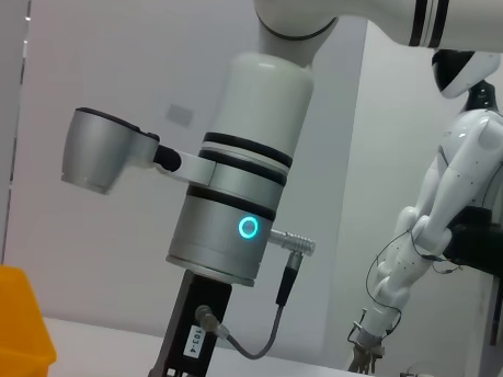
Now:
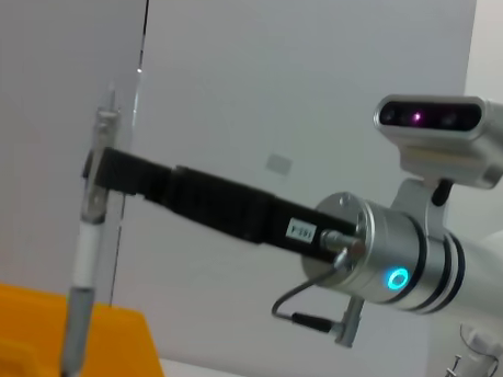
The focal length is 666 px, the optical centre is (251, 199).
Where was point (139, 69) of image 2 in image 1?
[27, 17]
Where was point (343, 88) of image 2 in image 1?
[245, 37]
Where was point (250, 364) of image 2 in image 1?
[151, 321]
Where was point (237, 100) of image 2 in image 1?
[134, 47]
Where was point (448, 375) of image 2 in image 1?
[355, 327]
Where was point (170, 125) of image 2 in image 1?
[63, 73]
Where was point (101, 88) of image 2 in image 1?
out of view
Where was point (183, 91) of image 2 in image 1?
[76, 37]
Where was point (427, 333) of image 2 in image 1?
[328, 285]
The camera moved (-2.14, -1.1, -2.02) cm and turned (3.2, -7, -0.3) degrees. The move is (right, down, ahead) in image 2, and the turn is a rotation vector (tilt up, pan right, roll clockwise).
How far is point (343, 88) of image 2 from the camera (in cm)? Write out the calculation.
In image 1: (245, 37)
Lens distortion: small
Without the rotation = (245, 37) rotated by (-3.2, 7, 0.3) degrees = (327, 75)
Parallax in x = 327 - 343 = -16 px
Pixels from centre = 327 - 251 = 76 px
Depth = (focal length * move right - pixels from centre * move ahead) / parallax = (666 * (-2.14) - 76 * (-2.02)) / (-16) = (-1425.24 - (-153.52)) / (-16) = -1271.72 / (-16) = 79.5 cm
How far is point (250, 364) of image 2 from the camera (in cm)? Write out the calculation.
In image 1: (151, 321)
Lens distortion: small
Without the rotation = (151, 321) rotated by (-3.2, 7, 0.3) degrees = (232, 358)
Parallax in x = 232 - 250 = -18 px
Pixels from centre = 232 - 251 = -19 px
Depth = (focal length * move right - pixels from centre * move ahead) / parallax = (666 * (-2.14) - (-19) * (-2.02)) / (-18) = (-1425.24 - 38.38) / (-18) = -1463.62 / (-18) = 81.3 cm
